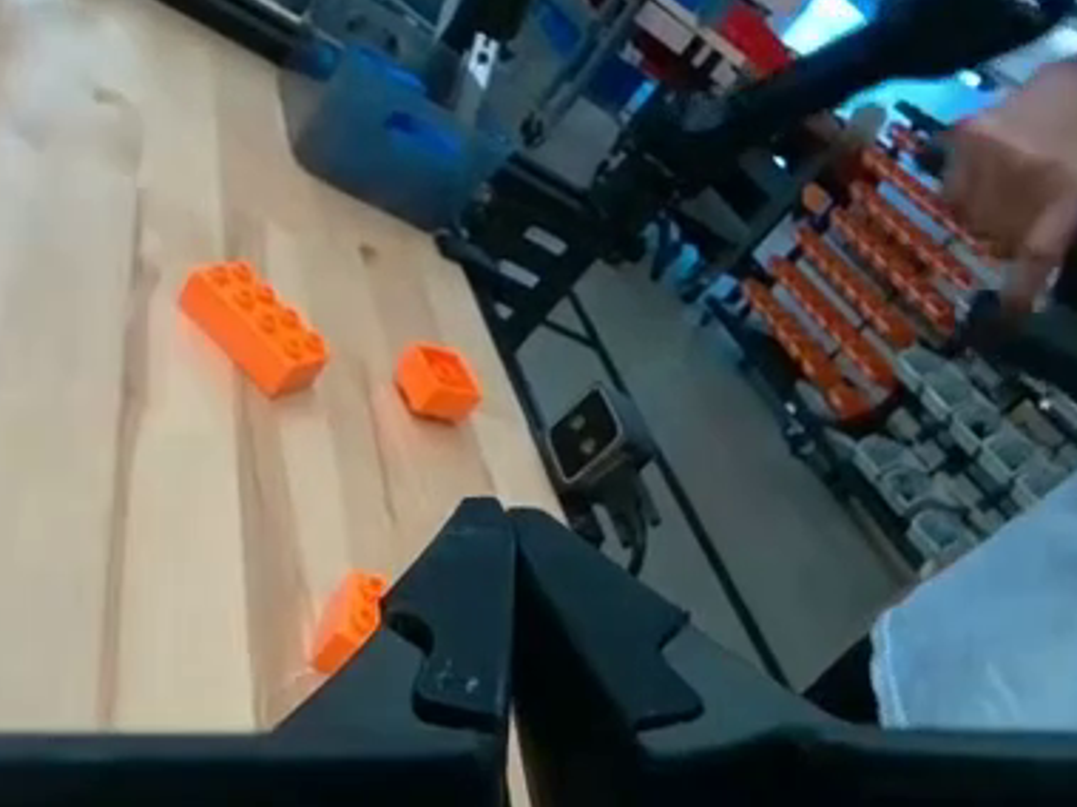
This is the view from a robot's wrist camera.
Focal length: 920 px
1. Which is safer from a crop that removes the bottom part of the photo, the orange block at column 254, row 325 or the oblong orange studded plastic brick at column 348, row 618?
the orange block
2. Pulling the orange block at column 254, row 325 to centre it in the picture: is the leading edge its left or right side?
right
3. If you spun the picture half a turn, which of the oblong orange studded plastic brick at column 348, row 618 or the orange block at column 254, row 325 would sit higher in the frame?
the oblong orange studded plastic brick
